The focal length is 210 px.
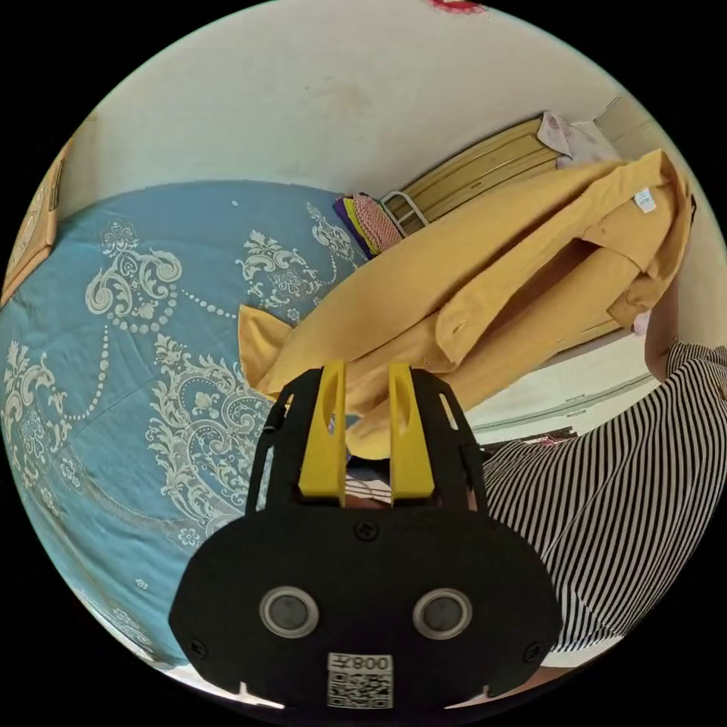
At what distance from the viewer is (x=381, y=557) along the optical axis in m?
0.041

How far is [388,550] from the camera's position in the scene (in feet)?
0.140

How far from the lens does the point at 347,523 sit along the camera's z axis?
0.159ft

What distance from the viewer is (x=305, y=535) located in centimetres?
4.5

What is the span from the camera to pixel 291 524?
4.7cm

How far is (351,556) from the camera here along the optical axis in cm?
4.1
